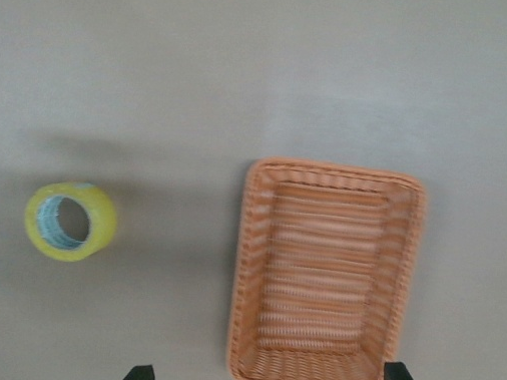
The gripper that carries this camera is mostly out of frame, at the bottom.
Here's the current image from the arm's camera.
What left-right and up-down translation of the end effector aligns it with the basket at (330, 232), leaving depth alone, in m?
0.067 meters to the right, 0.005 meters up
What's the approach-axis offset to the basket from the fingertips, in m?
0.431 meters
